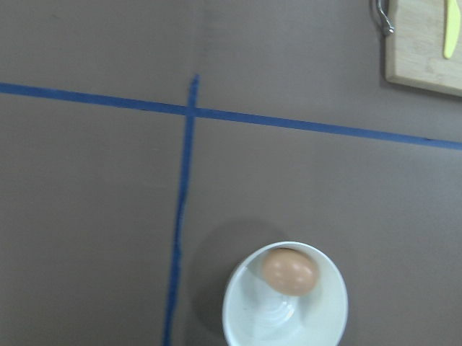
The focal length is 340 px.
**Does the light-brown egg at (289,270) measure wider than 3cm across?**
yes

